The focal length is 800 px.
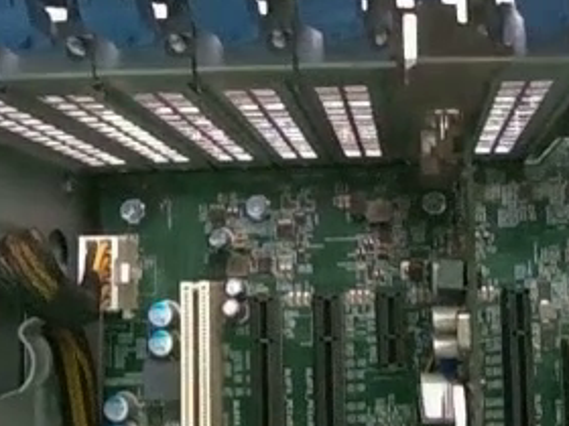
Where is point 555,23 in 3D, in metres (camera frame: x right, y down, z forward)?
(0.052, -0.037, 0.148)

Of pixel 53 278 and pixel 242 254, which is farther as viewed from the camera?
pixel 242 254

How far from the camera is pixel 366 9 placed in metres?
0.160

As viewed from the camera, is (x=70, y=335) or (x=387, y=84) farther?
(x=70, y=335)

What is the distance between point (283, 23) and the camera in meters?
0.163

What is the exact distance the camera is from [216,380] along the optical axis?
0.859ft

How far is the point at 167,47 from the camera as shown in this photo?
0.548 feet

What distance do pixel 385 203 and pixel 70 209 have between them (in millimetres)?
101

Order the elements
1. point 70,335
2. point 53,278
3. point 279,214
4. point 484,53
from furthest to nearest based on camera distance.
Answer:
point 279,214
point 70,335
point 53,278
point 484,53

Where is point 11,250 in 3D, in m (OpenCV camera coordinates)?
(-0.066, 0.009, 0.212)

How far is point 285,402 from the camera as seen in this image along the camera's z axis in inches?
10.35

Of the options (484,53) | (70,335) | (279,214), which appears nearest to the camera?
(484,53)

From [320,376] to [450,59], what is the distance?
5.31 inches

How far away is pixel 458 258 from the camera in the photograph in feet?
0.854

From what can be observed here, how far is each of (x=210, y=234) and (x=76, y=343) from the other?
0.169 ft

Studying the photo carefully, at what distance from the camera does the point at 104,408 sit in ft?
0.872

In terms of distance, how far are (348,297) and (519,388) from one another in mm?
63

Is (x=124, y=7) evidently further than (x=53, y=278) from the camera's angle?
No

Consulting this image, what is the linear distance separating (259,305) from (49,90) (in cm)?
10.5

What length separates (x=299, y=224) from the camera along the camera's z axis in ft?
0.887

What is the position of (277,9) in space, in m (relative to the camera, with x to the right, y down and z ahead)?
(-0.001, -0.041, 0.163)

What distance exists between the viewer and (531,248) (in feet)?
0.842

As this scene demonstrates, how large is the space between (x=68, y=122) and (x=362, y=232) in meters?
0.101
